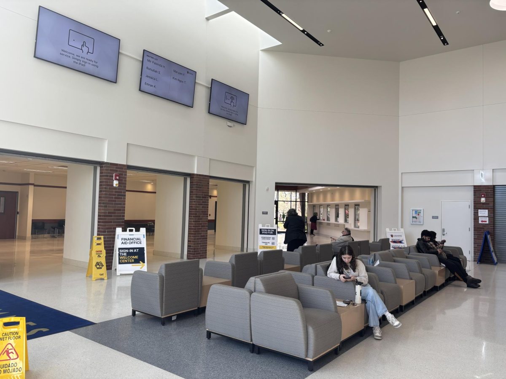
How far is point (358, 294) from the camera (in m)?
4.555
